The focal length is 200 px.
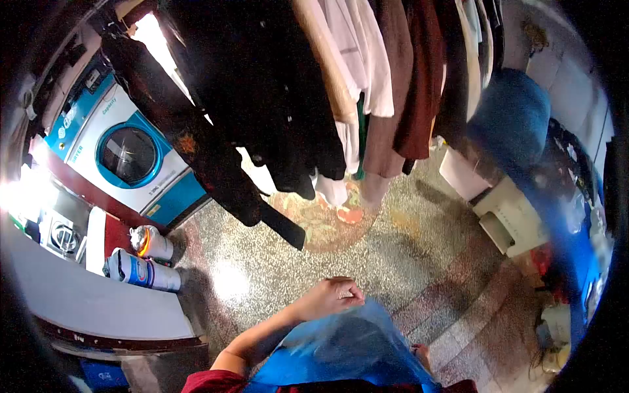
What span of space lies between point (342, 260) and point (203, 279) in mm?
1287

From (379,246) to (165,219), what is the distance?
2032 millimetres

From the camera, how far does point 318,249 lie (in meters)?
1.49

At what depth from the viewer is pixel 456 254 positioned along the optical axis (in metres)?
1.22

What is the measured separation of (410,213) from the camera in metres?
1.46

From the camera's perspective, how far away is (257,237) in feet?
5.47

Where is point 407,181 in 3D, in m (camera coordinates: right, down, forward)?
(0.823, -0.056, 1.618)

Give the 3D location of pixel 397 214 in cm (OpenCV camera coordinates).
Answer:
(66.7, 20.6, 147.5)

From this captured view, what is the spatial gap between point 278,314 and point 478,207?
174.8cm

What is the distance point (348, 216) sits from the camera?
5.138 feet

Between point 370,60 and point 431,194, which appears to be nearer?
point 370,60

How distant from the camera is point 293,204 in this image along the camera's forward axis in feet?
5.70

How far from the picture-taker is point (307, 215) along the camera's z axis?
1655 mm

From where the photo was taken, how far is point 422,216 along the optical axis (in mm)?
1437

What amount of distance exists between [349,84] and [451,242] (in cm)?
152.8

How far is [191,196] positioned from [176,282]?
94.6 cm

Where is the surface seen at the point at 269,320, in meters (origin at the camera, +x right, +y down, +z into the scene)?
(-0.080, 0.244, 0.308)

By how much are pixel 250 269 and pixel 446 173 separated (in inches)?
73.18

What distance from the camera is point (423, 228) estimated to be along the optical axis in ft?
4.54
